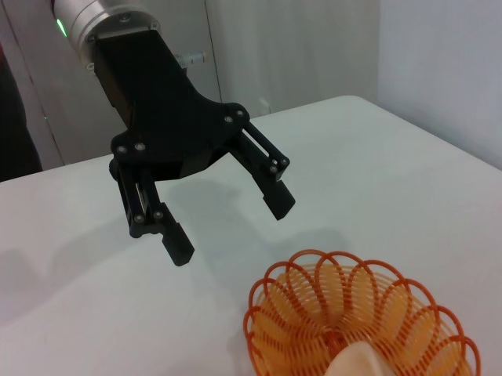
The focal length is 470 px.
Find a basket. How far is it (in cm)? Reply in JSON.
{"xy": [339, 301], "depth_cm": 36.9}
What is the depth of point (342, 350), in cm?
31.3
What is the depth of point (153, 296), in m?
0.432
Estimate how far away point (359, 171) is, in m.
0.595
